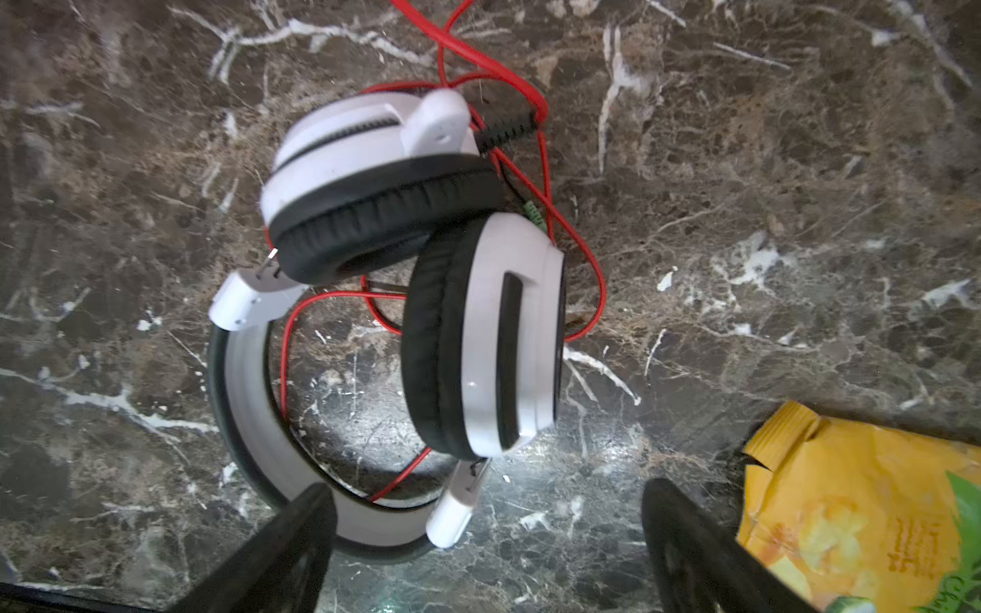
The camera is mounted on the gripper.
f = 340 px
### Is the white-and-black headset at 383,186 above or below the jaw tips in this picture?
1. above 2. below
1

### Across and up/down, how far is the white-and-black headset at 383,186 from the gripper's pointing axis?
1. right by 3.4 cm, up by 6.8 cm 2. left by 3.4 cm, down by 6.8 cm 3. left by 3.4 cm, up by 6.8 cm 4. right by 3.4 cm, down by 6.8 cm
3

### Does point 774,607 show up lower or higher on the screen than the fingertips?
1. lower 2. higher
1

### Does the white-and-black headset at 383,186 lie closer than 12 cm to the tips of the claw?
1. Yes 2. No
1

